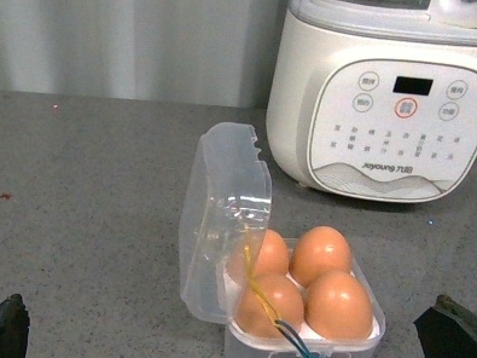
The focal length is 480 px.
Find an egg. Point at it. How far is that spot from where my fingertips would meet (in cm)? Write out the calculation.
Where the fingertips would meet: pixel (223, 313), depth ≈ 10.2 cm
Egg: pixel (338, 306), depth ≈ 28.3 cm
Forward = object depth - fingertip depth = 28.3 - 10.2 = 18.1 cm
Right of the fingertips ≈ 8.4 cm
Down from the fingertips ≈ 3.4 cm
Total distance = √(forward² + right² + down²) = √(18.1² + 8.4² + 3.4²) = 20.2 cm
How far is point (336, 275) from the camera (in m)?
0.301
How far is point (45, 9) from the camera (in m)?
0.657
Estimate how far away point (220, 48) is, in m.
0.673
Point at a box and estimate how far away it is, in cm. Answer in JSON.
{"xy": [227, 201], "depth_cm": 24.2}
